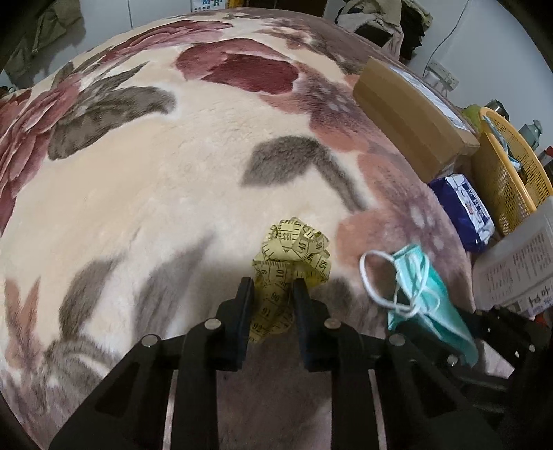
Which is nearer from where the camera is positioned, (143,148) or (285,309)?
(285,309)

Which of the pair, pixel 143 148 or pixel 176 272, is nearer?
pixel 176 272

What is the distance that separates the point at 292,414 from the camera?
10.6 cm

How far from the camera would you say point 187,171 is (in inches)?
6.11

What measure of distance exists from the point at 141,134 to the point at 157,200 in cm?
9.2

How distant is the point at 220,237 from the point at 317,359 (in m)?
0.103

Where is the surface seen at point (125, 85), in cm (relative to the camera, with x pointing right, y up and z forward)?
(-24.3, 23.4, 21.6)

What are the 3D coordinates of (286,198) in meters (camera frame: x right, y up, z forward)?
(0.008, 0.025, 0.161)

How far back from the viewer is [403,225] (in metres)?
0.158

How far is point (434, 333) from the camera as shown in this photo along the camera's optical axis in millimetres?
92

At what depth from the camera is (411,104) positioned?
7.02 inches

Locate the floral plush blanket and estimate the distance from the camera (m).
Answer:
(145, 193), 0.143 m

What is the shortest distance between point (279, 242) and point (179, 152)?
117 mm

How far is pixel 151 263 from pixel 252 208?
0.082m

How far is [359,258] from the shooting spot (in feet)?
0.478

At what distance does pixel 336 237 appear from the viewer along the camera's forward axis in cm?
15.1

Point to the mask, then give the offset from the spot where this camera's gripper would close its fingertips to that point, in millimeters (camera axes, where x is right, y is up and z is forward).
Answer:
(425, 294), offset (90, -3, -30)

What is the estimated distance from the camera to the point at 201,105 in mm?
182

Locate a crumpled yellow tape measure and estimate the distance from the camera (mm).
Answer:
[292, 261], 118 mm

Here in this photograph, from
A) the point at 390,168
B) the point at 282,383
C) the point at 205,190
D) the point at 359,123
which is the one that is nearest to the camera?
the point at 282,383
